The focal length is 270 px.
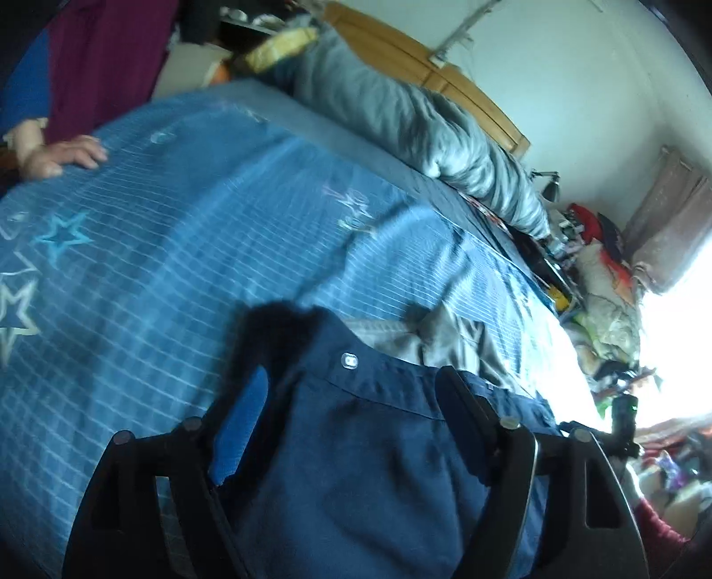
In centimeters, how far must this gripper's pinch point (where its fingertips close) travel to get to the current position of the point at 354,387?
8.4

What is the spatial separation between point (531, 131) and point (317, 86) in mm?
1536

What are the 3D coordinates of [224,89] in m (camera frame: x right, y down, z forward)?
(-0.354, -0.583, 0.526)

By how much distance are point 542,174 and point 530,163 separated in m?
0.173

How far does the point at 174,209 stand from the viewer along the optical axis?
228mm

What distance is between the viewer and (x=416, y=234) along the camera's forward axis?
512 mm

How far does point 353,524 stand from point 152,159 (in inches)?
16.94

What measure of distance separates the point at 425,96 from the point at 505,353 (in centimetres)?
102.0

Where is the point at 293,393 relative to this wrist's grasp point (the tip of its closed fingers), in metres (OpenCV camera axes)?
(-0.041, 0.028, 0.049)

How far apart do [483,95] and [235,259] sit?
1766mm

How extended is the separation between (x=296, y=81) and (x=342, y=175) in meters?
0.599

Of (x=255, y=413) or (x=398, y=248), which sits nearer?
(x=255, y=413)

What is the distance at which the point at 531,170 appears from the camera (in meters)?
1.547

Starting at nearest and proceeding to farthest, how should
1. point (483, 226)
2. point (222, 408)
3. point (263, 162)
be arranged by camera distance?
1. point (222, 408)
2. point (263, 162)
3. point (483, 226)

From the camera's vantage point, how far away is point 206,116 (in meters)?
0.382

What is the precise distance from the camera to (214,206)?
0.264 m

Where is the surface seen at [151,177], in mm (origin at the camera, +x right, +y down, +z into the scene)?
(-233, -143, 231)

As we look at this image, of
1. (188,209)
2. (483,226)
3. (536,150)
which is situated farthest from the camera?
(536,150)

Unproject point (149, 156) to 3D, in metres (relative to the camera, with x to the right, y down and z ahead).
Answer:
(-0.265, -0.189, 0.247)

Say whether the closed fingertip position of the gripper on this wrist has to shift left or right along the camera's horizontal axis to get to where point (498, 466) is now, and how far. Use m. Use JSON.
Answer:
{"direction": "right", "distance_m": 0.040}

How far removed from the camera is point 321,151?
1.758ft

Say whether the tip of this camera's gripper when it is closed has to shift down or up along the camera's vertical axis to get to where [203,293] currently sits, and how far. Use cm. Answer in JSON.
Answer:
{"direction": "up", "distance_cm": 4.2}

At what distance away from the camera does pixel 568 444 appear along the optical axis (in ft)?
0.191

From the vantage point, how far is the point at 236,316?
0.692 ft

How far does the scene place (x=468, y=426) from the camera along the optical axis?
0.250 ft

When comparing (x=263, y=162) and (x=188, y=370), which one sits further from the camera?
(x=263, y=162)
